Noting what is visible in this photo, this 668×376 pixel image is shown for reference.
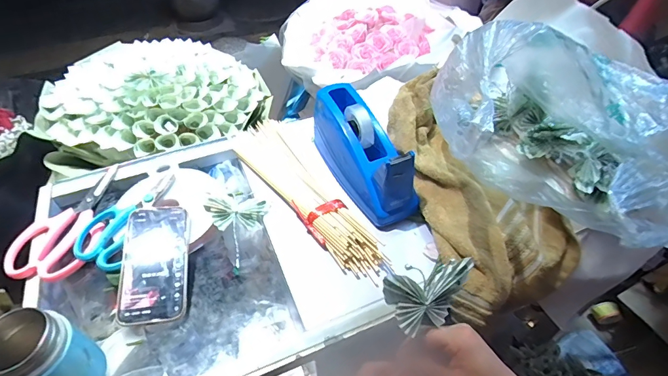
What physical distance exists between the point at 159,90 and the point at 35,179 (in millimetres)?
352

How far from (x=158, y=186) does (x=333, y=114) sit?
0.273m

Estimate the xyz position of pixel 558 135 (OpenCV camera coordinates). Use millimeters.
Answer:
(325, -75, 560)

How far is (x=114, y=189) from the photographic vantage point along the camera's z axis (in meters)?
0.588

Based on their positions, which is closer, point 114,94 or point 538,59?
point 538,59

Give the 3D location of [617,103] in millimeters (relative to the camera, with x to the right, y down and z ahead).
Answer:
(352, -105, 481)

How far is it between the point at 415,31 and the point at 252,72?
42.2 centimetres

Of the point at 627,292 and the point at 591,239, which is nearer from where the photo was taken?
the point at 591,239

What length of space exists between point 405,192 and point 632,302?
96.1 cm

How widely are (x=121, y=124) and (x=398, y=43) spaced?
0.644 meters

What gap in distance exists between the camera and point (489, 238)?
475mm

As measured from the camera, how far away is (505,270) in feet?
1.546

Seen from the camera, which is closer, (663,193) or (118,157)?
(663,193)

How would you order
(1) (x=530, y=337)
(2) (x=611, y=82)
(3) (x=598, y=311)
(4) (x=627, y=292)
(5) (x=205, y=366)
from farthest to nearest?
(3) (x=598, y=311), (4) (x=627, y=292), (1) (x=530, y=337), (2) (x=611, y=82), (5) (x=205, y=366)

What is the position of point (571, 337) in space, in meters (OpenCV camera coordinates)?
(0.682, 0.428, 1.113)

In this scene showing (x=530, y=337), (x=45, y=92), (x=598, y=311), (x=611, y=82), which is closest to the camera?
(x=611, y=82)

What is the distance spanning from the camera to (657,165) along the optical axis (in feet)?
1.271

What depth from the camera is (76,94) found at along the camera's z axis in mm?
837

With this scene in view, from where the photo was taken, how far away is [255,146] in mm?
633

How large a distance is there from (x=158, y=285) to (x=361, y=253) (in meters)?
0.245

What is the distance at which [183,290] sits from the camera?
0.452 meters

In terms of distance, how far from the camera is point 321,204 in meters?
0.540

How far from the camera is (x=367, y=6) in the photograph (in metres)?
1.113
